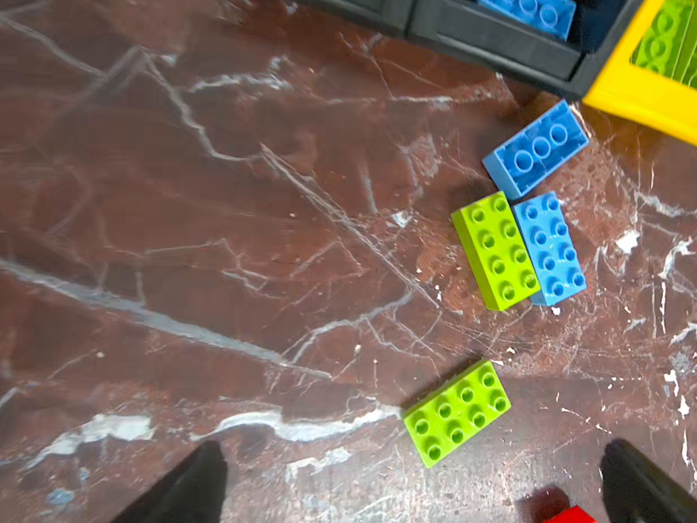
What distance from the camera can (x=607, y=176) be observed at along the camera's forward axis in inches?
9.94

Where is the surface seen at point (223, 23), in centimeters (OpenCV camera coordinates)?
(-7.1, -13.1, 23.5)

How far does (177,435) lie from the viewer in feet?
0.737

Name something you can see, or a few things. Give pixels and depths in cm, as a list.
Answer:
- marble floor [107,203]: 22.7 cm
- blue brick [550,248]: 22.6 cm

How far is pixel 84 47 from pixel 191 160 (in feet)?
0.252

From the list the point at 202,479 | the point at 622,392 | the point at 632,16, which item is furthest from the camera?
the point at 622,392

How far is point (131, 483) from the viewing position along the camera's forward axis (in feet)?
0.729

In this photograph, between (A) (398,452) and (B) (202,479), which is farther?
(A) (398,452)

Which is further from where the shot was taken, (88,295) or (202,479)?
(88,295)

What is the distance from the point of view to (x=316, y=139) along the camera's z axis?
9.32 inches

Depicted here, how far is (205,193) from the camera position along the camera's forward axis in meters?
0.231

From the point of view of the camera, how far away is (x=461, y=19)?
0.668 ft

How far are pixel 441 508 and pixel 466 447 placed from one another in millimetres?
37

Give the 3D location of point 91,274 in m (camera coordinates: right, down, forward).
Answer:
(-0.130, 0.006, 0.225)

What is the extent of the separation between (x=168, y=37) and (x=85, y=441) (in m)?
0.206

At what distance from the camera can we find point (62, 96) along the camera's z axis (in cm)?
22.8

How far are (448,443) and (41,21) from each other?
12.25 inches

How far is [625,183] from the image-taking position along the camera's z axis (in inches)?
9.97
